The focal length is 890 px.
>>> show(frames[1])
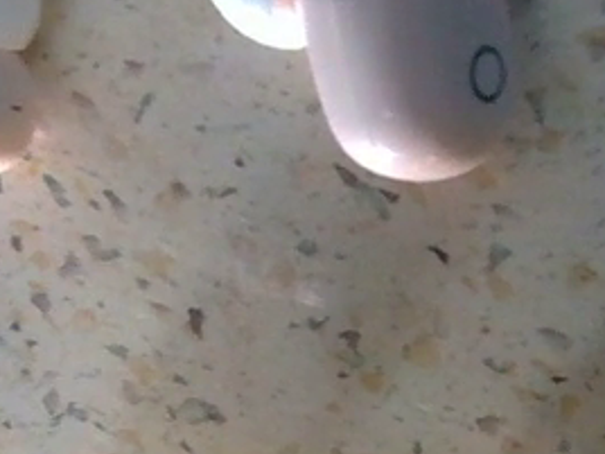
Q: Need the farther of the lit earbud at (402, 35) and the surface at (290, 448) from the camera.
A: surface at (290, 448)
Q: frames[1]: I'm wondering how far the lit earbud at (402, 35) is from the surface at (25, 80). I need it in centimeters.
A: 4.1
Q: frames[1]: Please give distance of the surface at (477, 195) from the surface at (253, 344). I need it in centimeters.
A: 3.1
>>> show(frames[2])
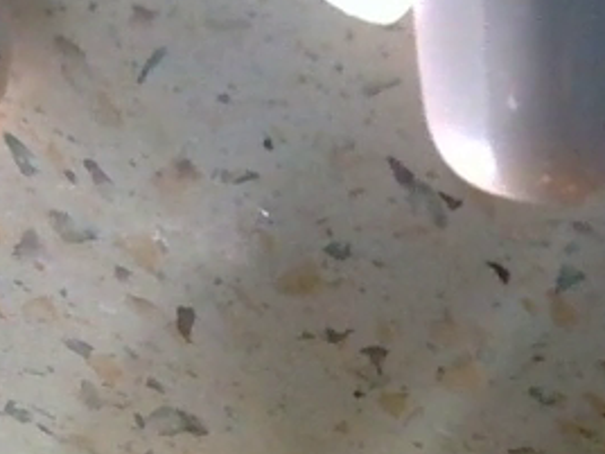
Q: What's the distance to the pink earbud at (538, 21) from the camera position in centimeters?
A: 5.1
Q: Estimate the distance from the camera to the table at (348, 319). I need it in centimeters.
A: 7.7
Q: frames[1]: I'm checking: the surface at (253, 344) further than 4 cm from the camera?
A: Yes
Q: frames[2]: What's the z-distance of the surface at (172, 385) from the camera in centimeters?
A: 8.6
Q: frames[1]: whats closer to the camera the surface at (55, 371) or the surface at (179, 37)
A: surface at (179, 37)
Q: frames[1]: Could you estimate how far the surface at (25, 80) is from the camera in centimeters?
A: 8.8
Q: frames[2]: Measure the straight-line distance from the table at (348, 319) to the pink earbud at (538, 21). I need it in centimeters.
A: 3.4
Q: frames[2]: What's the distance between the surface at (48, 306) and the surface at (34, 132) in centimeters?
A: 1.7
